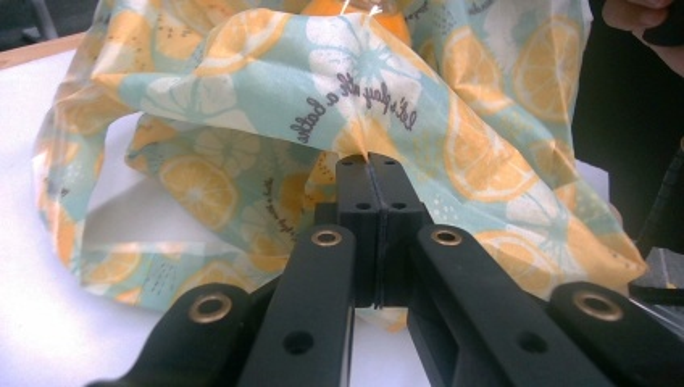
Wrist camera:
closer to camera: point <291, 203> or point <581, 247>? Point <581, 247>
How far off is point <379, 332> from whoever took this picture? 0.199m
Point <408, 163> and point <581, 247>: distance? 0.073m
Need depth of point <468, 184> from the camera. 0.133m
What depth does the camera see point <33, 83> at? 0.292m
